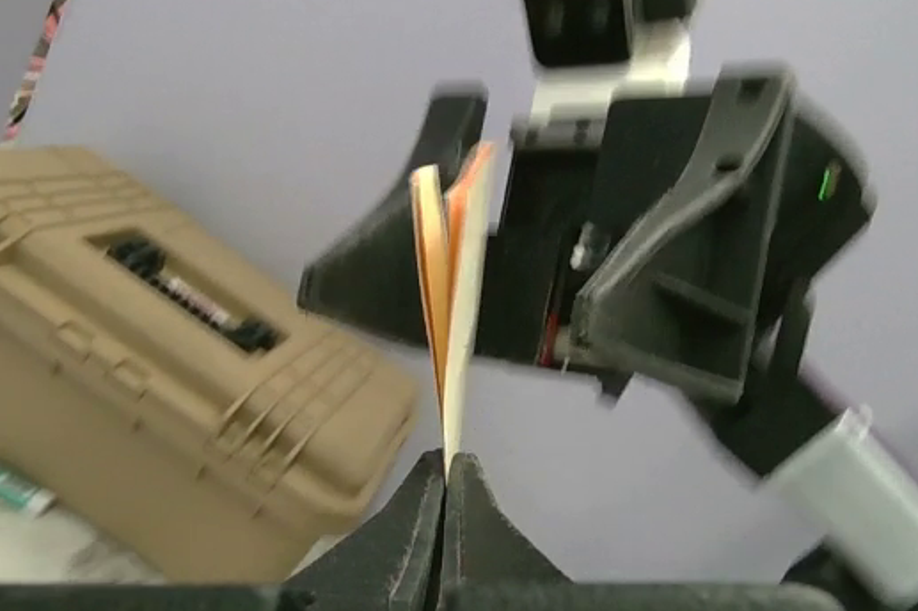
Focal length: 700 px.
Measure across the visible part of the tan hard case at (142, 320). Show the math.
True size ≈ 27.2 cm
Edge pixels: (37, 481), (202, 230)
Size in the image = √((202 - 37)² + (481 - 230)²) = 300 px
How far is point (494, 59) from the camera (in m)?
0.648
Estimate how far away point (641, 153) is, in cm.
23.3
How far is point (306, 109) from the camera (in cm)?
69.5
